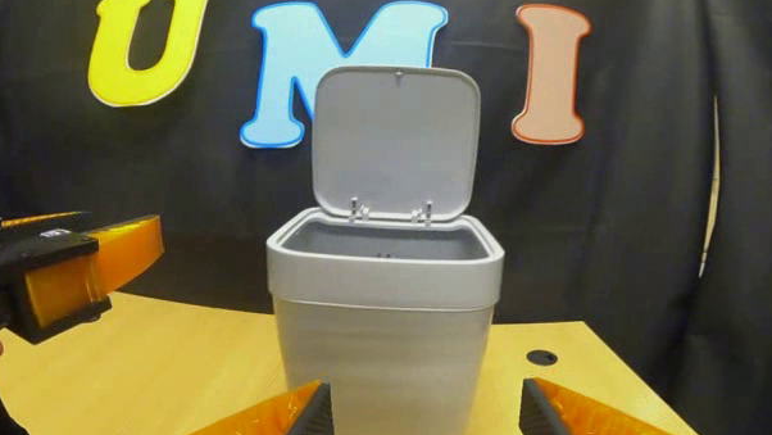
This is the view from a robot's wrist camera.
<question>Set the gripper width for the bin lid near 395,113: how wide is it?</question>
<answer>19.2 cm.</answer>
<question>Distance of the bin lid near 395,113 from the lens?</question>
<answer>45.2 cm.</answer>
